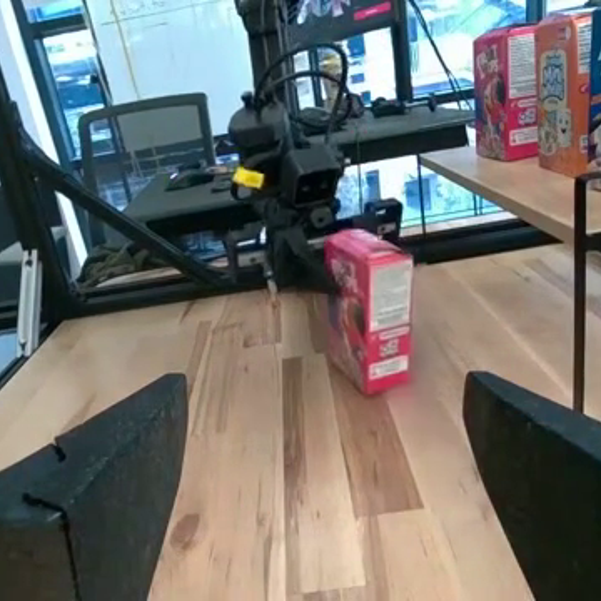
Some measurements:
How far is the orange box at x=565, y=27 displaced vertically from the end effector's aim, in the end effector frame?
[A] up by 108 millimetres [B] down by 108 millimetres
Answer: A
Operator check: the pink-red box at x=368, y=266 left or right of TCP?
[A] right [B] left
Answer: A
Let me know the depth of the orange box at x=565, y=27.
[A] 1898 millimetres [B] 887 millimetres [C] 415 millimetres [D] 4061 millimetres
Answer: C
Depth estimate for the pink-red box at x=368, y=266, please.
[A] 893 millimetres [B] 1884 millimetres [C] 423 millimetres
Answer: C
sideways move needed to align with the orange box at x=565, y=27?
[A] left by 207 millimetres [B] right by 207 millimetres
Answer: B
